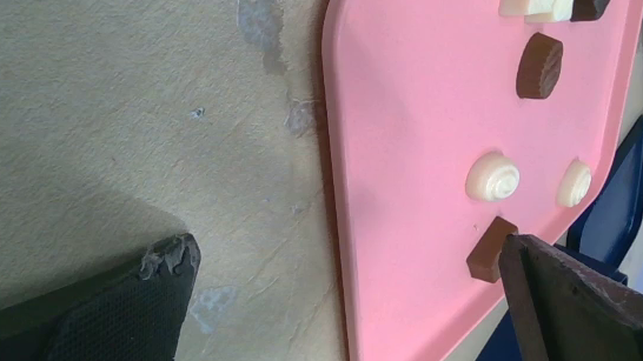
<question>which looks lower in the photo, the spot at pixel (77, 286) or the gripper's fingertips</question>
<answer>the spot at pixel (77, 286)</answer>
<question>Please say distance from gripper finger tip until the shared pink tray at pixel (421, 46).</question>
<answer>0.09 metres</answer>
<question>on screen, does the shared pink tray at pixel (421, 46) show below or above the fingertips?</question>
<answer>above</answer>
